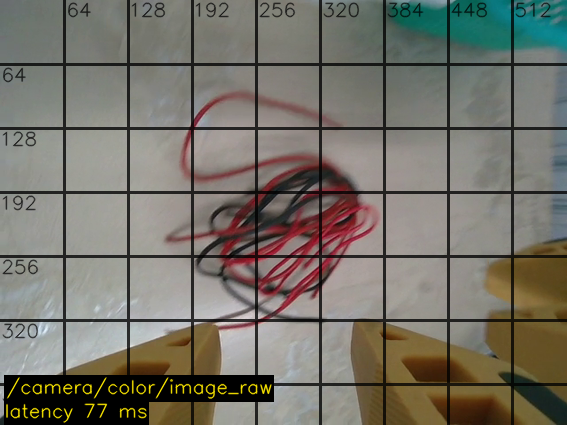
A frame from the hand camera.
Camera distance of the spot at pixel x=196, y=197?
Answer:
245 millimeters
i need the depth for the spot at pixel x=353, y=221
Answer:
302 millimeters
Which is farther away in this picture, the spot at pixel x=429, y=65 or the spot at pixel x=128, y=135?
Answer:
The spot at pixel x=429, y=65
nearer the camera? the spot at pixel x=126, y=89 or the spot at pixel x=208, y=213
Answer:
The spot at pixel x=126, y=89
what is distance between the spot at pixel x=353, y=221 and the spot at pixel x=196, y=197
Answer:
136 millimeters
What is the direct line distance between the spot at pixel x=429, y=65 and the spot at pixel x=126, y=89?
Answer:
308 millimeters
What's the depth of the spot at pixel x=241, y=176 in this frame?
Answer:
261 millimeters
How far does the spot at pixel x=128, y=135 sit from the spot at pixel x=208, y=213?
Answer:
74 millimeters
